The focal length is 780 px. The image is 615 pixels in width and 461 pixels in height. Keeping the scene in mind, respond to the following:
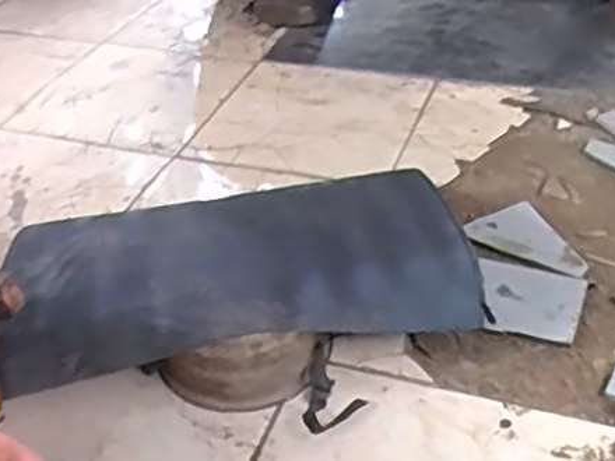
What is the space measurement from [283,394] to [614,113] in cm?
81.1

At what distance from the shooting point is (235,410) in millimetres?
966

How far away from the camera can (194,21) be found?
184.5 cm

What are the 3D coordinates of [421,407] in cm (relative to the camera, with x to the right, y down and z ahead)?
(13.8, 21.4, 94.5)

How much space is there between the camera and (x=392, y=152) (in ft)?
4.42

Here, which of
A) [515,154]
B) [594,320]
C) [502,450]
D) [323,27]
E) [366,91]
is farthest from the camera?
[323,27]

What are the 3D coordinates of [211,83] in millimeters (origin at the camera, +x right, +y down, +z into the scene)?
(-189, -292, 1547)

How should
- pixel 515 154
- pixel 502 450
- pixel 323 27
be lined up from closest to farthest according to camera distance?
pixel 502 450 < pixel 515 154 < pixel 323 27

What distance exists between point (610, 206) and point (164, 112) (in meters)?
0.82

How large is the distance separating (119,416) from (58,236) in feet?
0.85

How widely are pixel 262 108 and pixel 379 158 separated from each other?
29.4 centimetres

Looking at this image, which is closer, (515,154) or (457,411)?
(457,411)

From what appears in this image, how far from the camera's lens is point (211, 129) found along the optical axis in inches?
57.54

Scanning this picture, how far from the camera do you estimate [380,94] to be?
149.8cm

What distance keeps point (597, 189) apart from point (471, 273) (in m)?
0.37

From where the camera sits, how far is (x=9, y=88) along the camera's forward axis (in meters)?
1.62

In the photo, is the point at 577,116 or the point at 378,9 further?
the point at 378,9

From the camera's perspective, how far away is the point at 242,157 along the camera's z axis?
4.583ft

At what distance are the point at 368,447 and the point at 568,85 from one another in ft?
2.83

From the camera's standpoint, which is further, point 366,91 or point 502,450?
point 366,91

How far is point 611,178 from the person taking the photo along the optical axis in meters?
1.26

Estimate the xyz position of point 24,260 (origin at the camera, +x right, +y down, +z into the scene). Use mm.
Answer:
(-368, 39, 1018)

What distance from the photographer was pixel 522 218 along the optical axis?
1196 millimetres
